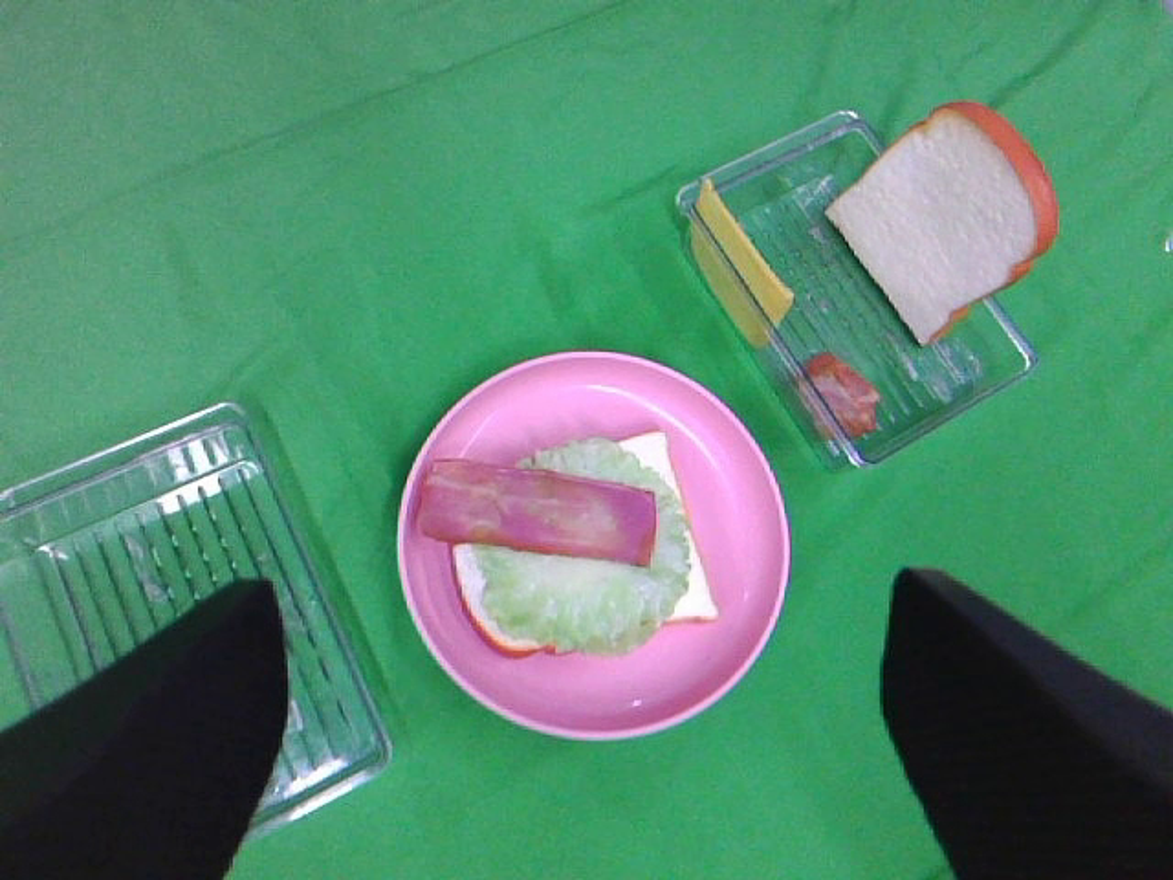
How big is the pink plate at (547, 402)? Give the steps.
True size ≈ 20.8 cm
Edge pixels: (398, 545), (789, 545)
Size in the image = 789 - 398 = 391 px
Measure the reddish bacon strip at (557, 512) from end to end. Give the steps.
True size ≈ 12.4 cm
Edge pixels: (422, 496), (655, 524)
Size in the image = sqrt((655 - 422)^2 + (524 - 496)^2) = 235 px
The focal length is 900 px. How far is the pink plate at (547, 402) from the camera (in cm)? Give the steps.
Distance = focal length * true size / size in the image = 900 * 20.8 / 391 = 47.9 cm
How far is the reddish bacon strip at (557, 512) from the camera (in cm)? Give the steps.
Distance = focal length * true size / size in the image = 900 * 12.4 / 235 = 47.5 cm
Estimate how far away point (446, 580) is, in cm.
48.3
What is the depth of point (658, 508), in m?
0.490
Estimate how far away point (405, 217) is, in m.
0.553
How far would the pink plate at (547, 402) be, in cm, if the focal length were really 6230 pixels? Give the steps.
Distance = focal length * true size / size in the image = 6230 * 20.8 / 391 = 331.4 cm
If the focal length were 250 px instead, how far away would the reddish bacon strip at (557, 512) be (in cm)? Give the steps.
Distance = focal length * true size / size in the image = 250 * 12.4 / 235 = 13.2 cm
